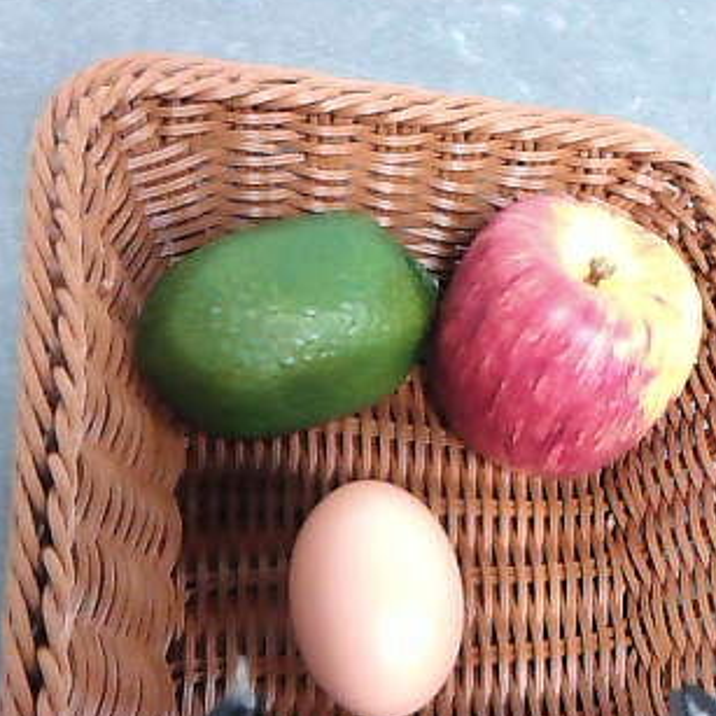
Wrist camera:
- Sweeping your gaze up the frame from its lower edge, which would you notice first, the egg @ <376, 574> or the red apple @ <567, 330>? Format: JSON
- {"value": "the egg"}
- Scanning this photo from top to bottom, which do you reach first, the red apple or the egg @ <376, 574>? Format: JSON
- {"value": "the red apple"}
- Pulling a string tight with the green avocado as the anchor and the red apple as the far end, which way does it stretch in the image, right or left? Format: JSON
- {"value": "right"}
- Suppose the egg @ <376, 574> was accidentally set down in the red apple's spot. To return it, should it go right or left in this view? Format: JSON
- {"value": "left"}
